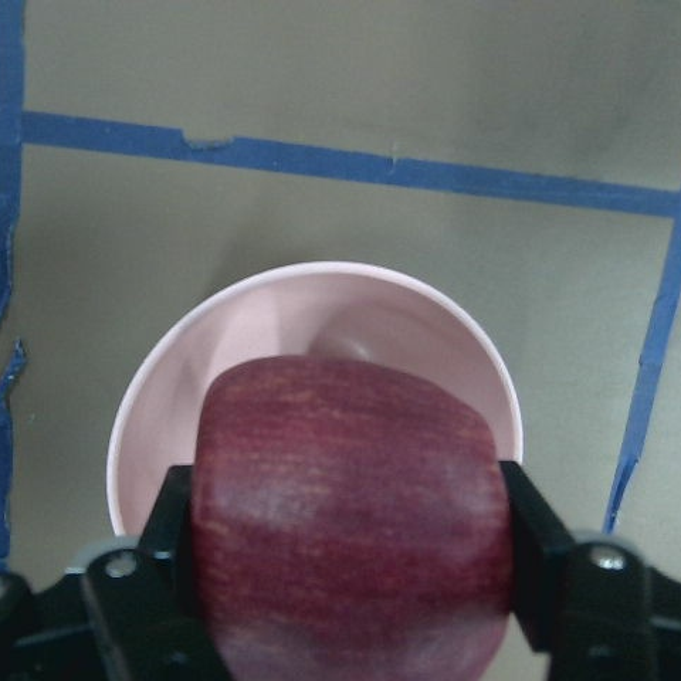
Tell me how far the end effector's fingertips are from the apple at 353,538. The gap is 3.7 centimetres.
